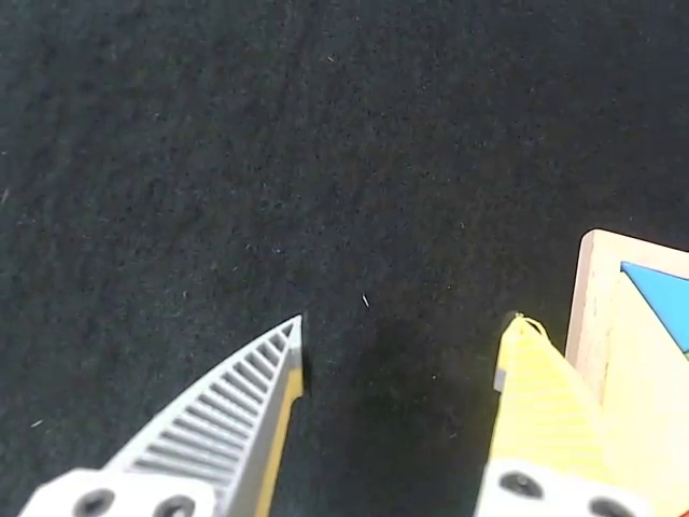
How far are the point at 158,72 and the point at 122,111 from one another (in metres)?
0.02

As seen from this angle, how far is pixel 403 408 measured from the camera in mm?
160

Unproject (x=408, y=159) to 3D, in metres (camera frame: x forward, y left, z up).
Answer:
(0.185, -0.029, 0.035)

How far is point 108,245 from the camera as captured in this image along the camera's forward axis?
0.17 metres

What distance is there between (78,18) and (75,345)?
13.1 centimetres

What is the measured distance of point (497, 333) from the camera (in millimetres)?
167

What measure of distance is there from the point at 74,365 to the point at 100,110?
0.09 m

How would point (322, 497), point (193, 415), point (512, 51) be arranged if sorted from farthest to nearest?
point (512, 51) > point (322, 497) > point (193, 415)

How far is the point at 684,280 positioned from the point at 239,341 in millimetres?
154

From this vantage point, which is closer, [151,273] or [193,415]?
[193,415]

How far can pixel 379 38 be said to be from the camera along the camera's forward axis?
0.656 ft

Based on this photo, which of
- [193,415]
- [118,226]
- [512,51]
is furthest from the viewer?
[512,51]

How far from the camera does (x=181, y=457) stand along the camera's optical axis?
3.53 inches

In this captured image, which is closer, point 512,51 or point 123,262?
point 123,262

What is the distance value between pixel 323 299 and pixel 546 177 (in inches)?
3.77

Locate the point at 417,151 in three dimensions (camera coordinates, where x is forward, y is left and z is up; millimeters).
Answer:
(186, -32, 38)

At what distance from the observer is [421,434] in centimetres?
15.8

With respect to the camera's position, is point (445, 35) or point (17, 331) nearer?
point (17, 331)

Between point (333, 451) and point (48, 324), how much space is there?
0.10 meters

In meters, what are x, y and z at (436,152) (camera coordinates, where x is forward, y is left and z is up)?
(0.186, -0.039, 0.038)

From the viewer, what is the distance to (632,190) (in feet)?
0.60

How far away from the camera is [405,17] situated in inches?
7.99

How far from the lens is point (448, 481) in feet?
0.51
